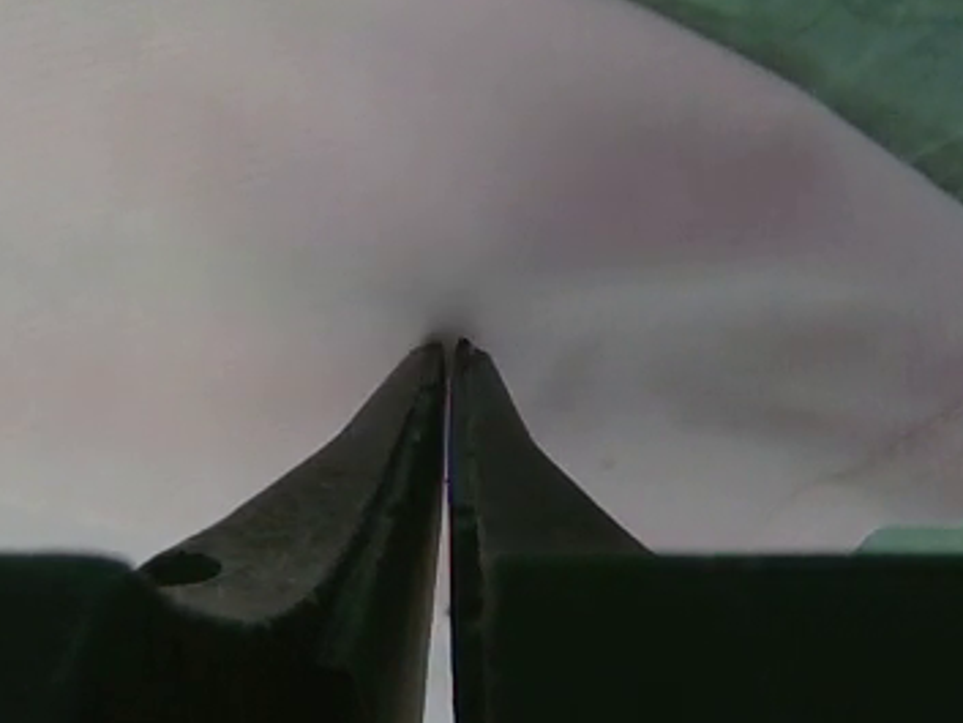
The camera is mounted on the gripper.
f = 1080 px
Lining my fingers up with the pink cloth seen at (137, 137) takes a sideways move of 3.6 cm left.
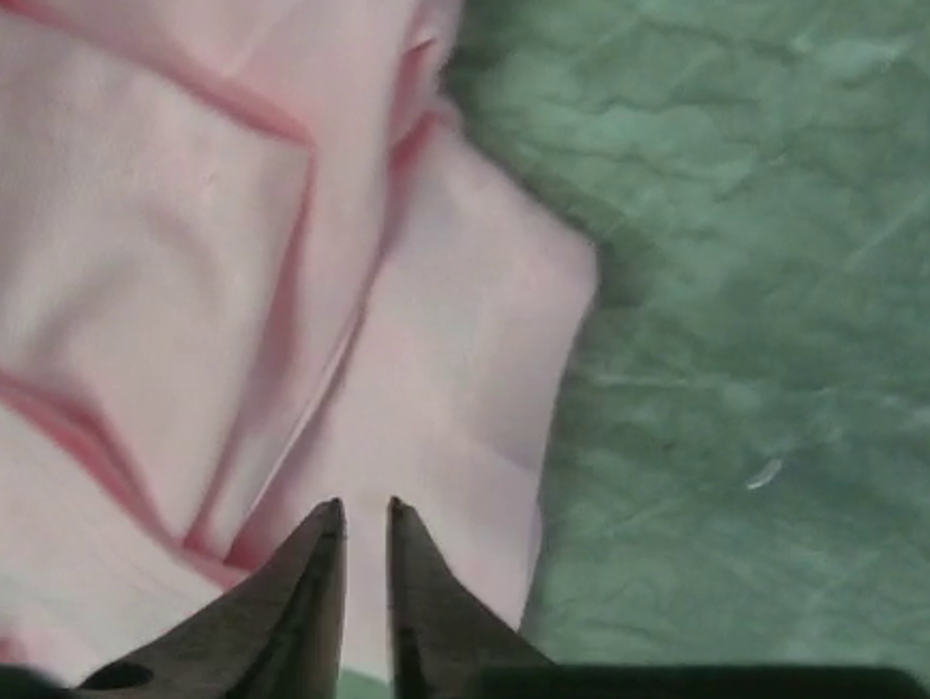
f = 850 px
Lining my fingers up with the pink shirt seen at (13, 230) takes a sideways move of 7.1 cm left.
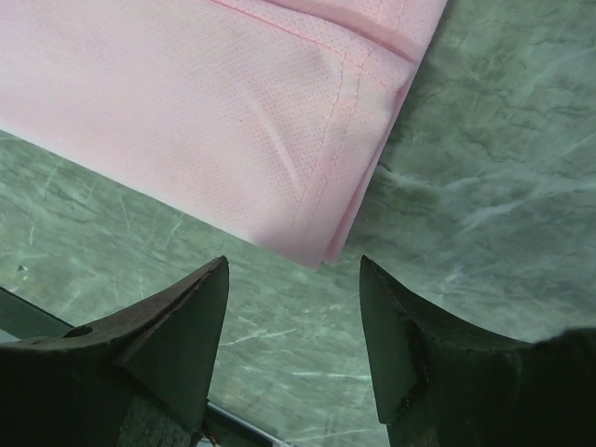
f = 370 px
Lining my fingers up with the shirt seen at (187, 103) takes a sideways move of 3.9 cm left.
